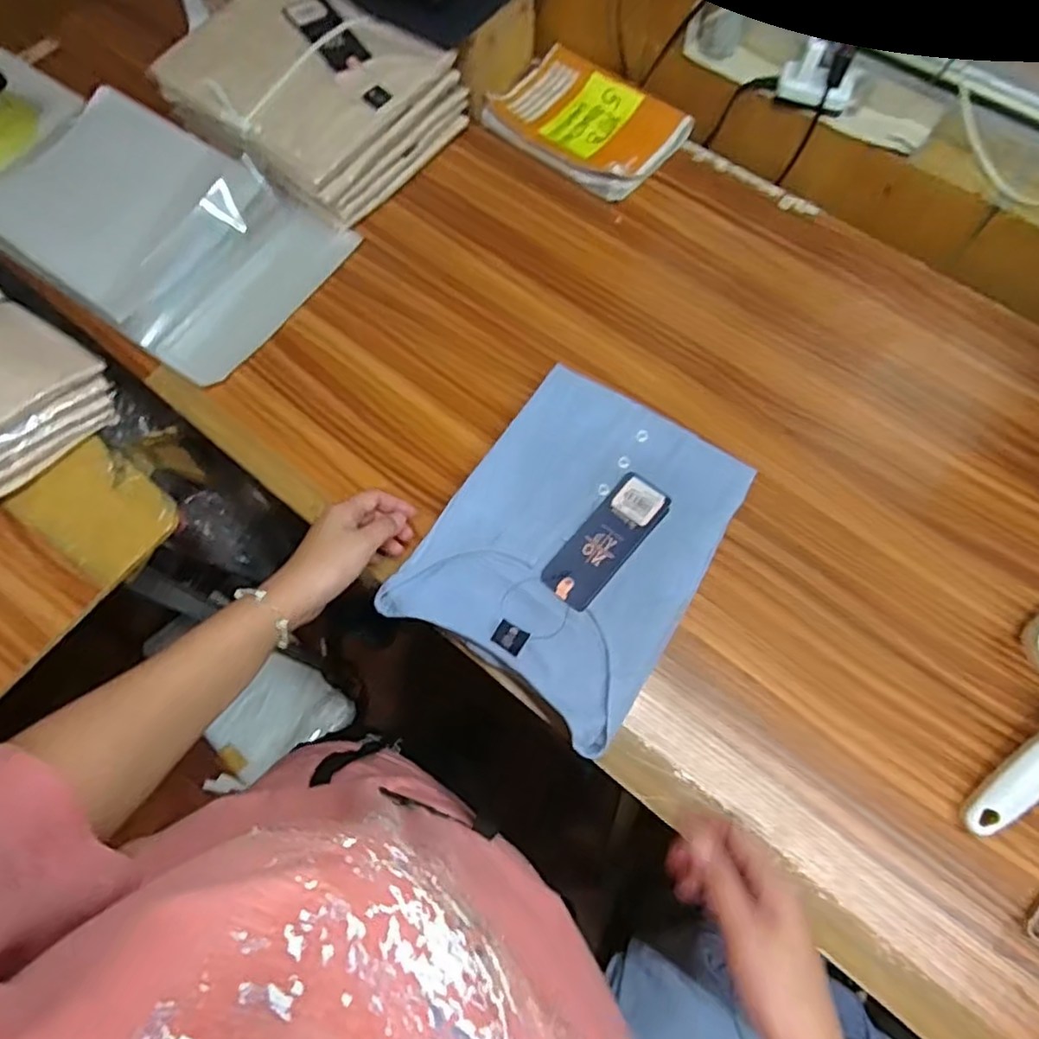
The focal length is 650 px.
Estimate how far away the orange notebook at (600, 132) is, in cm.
75.0
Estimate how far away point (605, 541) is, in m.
0.534
